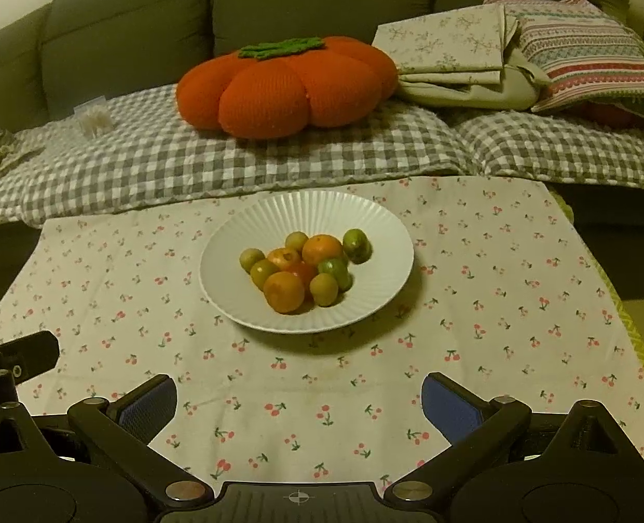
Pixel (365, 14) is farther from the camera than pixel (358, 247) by 43.4 centimetres.
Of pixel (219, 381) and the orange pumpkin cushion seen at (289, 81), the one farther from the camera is the orange pumpkin cushion seen at (289, 81).
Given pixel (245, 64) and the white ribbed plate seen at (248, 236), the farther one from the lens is pixel (245, 64).
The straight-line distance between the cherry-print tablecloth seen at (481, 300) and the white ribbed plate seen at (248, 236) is 26.0 centimetres.
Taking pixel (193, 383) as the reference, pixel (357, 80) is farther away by 19.0 centimetres.
